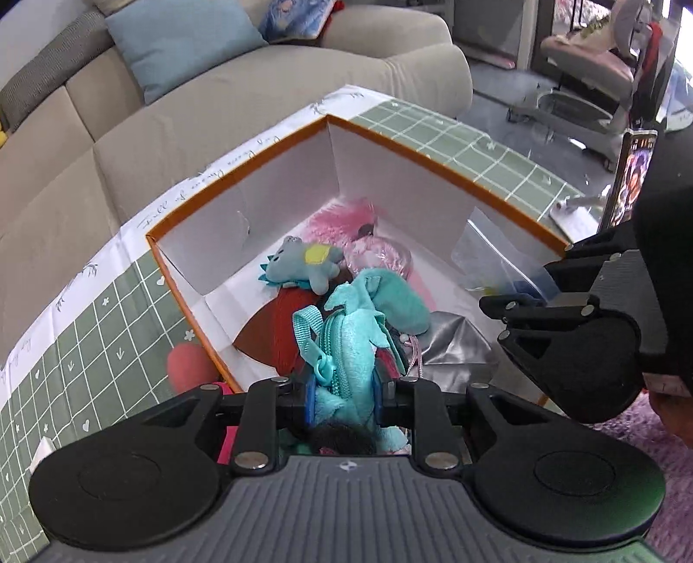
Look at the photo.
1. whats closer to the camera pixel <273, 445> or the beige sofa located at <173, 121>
pixel <273, 445>
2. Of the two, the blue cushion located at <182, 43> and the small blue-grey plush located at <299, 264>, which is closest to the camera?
the small blue-grey plush
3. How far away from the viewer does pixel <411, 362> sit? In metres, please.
0.227 meters
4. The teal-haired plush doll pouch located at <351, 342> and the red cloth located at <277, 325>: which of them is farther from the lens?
the red cloth
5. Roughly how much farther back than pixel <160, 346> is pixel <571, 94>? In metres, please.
0.769 meters
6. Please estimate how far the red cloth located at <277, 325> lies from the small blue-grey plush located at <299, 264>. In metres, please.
0.058 meters
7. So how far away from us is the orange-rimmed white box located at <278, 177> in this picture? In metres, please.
0.299 meters
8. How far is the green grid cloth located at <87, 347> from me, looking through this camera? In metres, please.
0.316 meters
